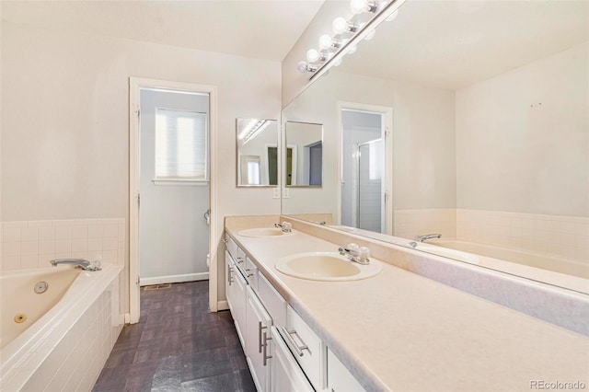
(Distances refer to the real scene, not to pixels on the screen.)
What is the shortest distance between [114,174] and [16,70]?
992 millimetres

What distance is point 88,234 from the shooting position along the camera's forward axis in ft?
7.18

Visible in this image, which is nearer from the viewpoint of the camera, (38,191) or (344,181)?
(344,181)

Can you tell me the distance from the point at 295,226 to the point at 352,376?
69.7 inches

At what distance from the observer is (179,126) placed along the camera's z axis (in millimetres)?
3221

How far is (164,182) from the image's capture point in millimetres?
3180

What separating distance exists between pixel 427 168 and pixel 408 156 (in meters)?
0.13

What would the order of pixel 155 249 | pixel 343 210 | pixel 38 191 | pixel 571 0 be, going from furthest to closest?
pixel 155 249
pixel 38 191
pixel 343 210
pixel 571 0

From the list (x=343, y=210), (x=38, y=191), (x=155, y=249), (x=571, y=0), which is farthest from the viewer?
(x=155, y=249)

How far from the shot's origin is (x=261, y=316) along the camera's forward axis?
47.4 inches

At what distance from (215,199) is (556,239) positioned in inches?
89.7

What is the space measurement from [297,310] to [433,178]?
0.75 m

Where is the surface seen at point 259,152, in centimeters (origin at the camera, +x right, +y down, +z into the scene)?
(-35, -43, 264)

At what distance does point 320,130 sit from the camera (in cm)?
202

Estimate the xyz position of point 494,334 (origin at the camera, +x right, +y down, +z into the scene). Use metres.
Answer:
(0.44, 0.31, 0.60)

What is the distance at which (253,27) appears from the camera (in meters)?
2.11

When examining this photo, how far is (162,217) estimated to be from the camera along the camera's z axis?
3219 millimetres

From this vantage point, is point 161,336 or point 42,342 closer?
point 42,342

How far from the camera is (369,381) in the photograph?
18.7 inches

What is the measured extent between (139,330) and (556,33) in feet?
9.35

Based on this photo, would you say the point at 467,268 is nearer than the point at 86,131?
Yes

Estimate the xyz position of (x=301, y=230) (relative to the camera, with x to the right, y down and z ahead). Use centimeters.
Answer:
(6, 28, 220)

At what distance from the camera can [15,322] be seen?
1818 millimetres
